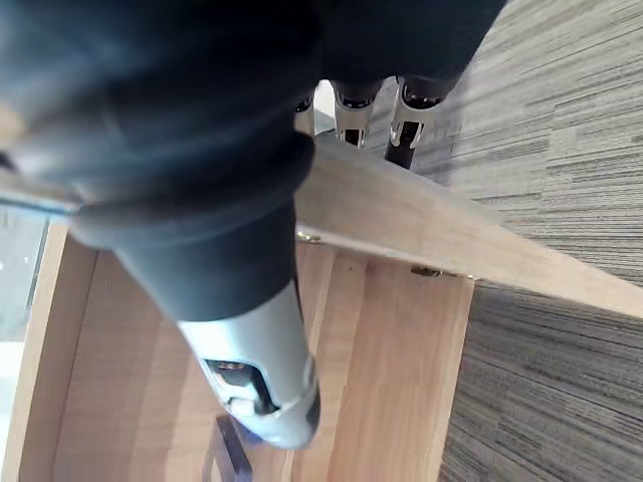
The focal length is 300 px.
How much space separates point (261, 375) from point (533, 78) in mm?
980

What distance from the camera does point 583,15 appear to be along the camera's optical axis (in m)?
0.67

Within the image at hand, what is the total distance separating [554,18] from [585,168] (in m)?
0.40

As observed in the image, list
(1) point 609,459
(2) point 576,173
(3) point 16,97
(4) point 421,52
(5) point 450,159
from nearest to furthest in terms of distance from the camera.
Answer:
(3) point 16,97, (4) point 421,52, (1) point 609,459, (2) point 576,173, (5) point 450,159

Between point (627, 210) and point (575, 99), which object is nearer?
point (627, 210)

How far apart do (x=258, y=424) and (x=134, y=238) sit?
0.06 m

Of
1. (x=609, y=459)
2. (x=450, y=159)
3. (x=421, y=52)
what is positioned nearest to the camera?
(x=421, y=52)

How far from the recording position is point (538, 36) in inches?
29.52

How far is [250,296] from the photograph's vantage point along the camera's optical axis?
0.07 m

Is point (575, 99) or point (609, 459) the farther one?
point (575, 99)

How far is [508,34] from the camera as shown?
32.19 inches

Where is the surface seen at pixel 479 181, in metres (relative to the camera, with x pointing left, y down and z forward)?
(-0.450, -0.190, 0.826)

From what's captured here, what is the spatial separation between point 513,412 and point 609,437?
0.534 ft

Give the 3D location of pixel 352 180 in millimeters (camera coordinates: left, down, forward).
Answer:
(-13, -24, 104)

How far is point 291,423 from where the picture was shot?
0.08 meters

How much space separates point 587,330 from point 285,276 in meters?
0.75

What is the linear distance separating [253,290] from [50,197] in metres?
0.04

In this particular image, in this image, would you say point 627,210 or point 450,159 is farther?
point 450,159

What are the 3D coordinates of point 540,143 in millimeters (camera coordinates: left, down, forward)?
(-530, -254, 713)

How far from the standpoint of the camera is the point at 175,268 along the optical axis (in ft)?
0.19

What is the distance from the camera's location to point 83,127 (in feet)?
0.14

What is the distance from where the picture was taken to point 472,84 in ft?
2.92

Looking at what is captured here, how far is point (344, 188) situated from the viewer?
0.335 ft
